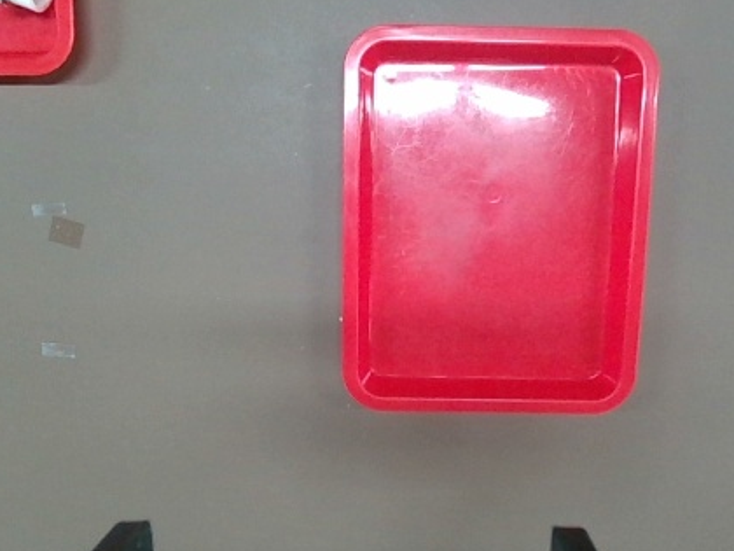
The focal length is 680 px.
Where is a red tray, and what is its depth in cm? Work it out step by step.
Pixel: (500, 144)
Opposite edges: (496, 409), (502, 28)
Size in the image = √((502 − 496)² + (409 − 28)²) = 381 px
Real size ≈ 33.0 cm
Depth = focal length × real size / size in the image = 680 × 33.0 / 381 = 58.9 cm
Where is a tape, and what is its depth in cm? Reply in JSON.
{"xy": [51, 348], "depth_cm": 63.5}
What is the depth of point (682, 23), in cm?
58.5
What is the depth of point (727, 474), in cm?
65.8
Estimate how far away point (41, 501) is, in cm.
66.2
